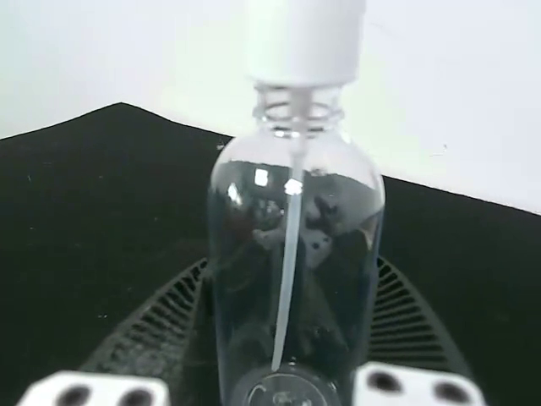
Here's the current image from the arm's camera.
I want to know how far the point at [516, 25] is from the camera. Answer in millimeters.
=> around 226 millimeters
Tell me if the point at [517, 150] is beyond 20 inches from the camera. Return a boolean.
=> false
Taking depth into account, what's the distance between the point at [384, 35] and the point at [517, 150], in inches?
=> around 4.6 inches
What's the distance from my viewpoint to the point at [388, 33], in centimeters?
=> around 26.4 centimeters
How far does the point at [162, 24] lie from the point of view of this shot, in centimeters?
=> around 36.4 centimeters
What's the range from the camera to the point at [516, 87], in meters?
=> around 0.239 meters
